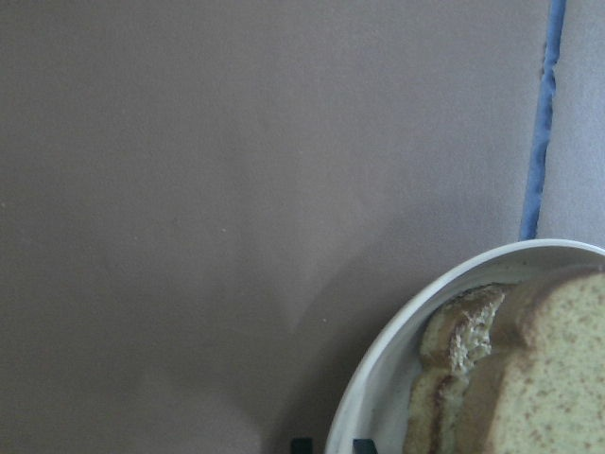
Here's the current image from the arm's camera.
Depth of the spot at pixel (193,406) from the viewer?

Around 16 cm.

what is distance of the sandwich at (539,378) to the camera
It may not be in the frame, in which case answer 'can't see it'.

Around 13 cm.

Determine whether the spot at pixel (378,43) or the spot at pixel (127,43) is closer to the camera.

The spot at pixel (127,43).

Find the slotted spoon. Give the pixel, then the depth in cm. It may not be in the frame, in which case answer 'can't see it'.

can't see it

